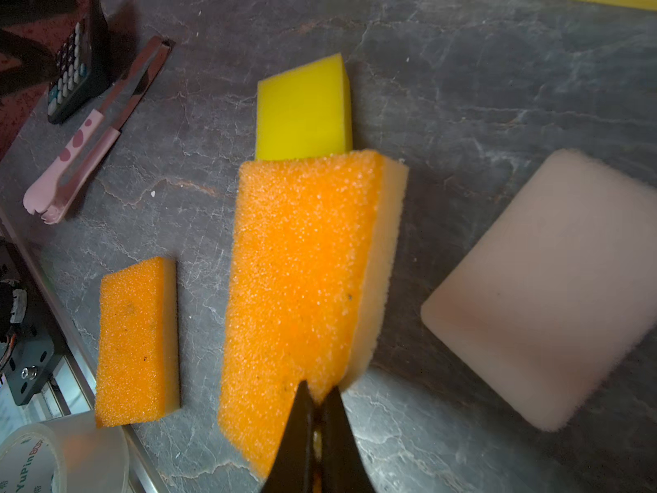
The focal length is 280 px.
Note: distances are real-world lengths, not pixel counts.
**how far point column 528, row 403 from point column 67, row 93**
Around 0.531 m.

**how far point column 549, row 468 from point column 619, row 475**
Around 0.027 m.

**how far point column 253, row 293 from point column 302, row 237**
Around 0.034 m.

